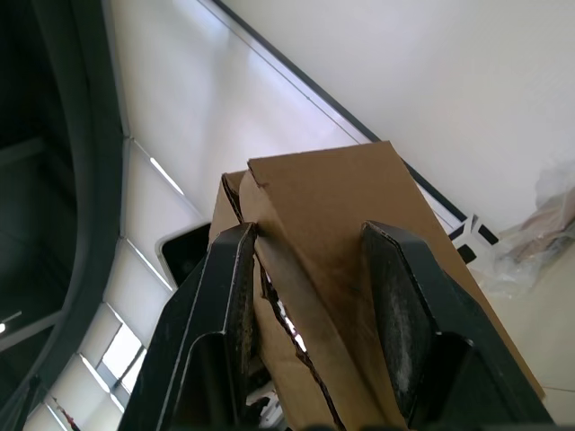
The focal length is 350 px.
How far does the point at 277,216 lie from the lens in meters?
0.097

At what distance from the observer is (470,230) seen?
2.191 feet

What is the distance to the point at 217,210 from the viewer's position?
0.420 ft

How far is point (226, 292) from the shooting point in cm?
6.6

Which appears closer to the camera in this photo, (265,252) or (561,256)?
(265,252)

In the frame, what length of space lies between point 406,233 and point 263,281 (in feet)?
0.167

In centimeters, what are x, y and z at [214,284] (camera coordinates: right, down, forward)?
(-1.4, 1.4, 6.8)

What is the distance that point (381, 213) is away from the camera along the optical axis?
11.3 centimetres

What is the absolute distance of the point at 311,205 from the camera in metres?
0.103

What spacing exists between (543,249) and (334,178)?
55.4cm

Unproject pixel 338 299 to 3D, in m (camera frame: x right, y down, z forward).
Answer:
(0.013, 0.022, 0.090)

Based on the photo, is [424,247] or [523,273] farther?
[523,273]

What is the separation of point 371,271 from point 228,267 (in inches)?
1.56

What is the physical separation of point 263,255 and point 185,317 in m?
0.046

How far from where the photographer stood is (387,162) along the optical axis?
0.131 metres

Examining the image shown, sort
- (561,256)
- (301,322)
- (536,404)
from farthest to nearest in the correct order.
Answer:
(561,256) → (301,322) → (536,404)

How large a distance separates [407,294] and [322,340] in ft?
0.104

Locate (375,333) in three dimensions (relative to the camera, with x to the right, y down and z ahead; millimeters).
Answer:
(23, 30, 88)

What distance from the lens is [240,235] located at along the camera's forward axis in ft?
0.275

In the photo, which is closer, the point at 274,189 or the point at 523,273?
the point at 274,189

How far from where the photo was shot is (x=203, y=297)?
6.5cm

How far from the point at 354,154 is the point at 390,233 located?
0.049 metres

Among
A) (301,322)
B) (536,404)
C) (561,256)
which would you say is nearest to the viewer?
(536,404)
